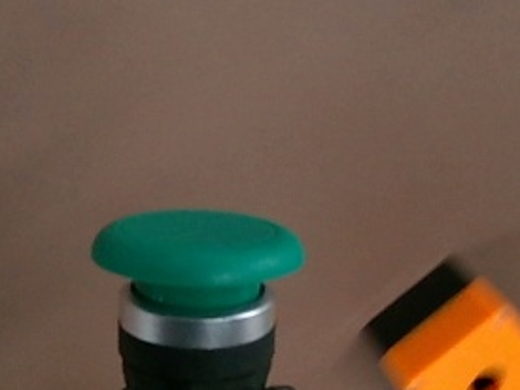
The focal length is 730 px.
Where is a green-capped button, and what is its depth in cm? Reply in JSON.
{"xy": [195, 260], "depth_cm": 12.6}
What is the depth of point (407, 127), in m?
0.41
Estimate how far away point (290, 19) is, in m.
0.37
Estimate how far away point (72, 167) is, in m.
0.38
